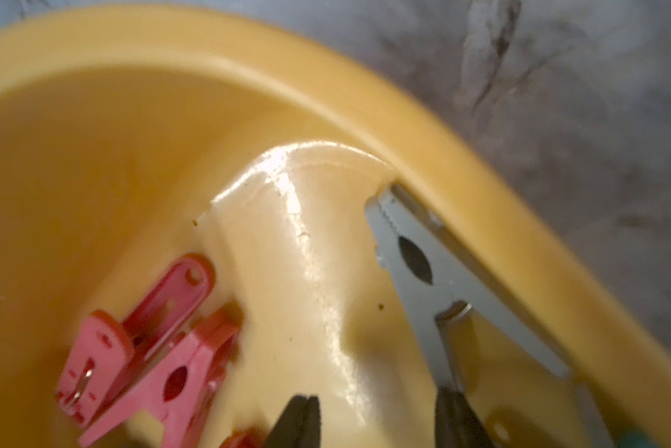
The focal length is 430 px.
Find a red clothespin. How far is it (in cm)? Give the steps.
Location: (113, 351)
Edges: (60, 406), (193, 254)
Apparent span = √((193 - 60)² + (406 - 254)²) = 202 px
Real span ≈ 5.3 cm
Depth = focal length · real span / apparent span = 430 · 5.3 / 202 = 11.3 cm
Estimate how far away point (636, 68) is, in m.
0.09
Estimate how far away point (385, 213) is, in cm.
9.5
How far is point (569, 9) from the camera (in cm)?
9.4
